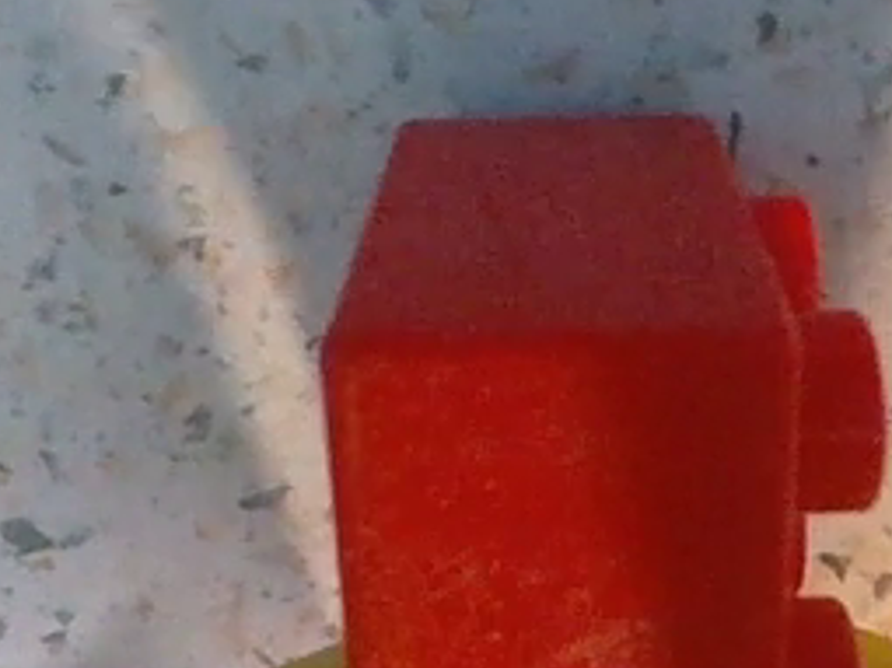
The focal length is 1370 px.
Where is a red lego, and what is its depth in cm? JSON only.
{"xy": [599, 393], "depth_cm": 5.8}
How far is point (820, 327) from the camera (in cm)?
7.1
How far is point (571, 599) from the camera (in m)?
0.061
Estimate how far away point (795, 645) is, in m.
0.072
